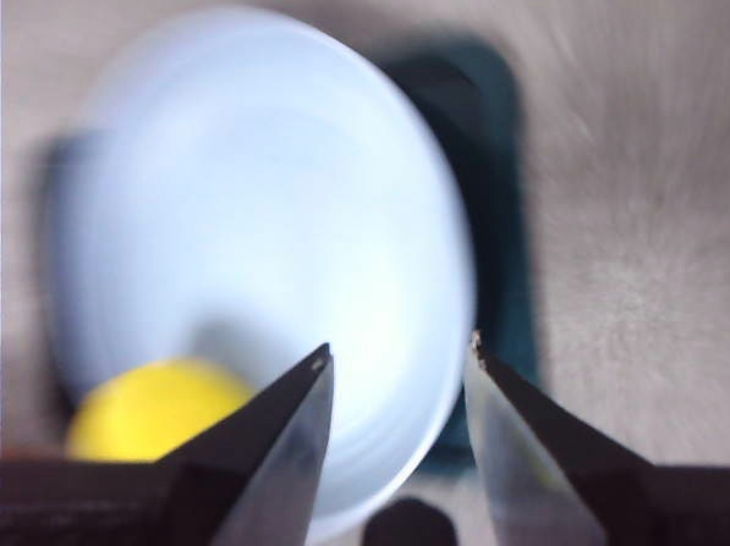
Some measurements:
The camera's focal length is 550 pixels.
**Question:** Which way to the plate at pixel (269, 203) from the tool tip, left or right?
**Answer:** Left

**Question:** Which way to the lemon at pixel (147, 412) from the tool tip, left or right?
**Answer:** Left

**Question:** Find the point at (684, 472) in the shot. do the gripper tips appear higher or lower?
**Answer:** Higher

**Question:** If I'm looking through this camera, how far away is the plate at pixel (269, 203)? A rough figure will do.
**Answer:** 0.23m

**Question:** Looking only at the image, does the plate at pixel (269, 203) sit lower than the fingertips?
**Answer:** No

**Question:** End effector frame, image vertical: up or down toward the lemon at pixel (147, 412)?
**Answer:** Down

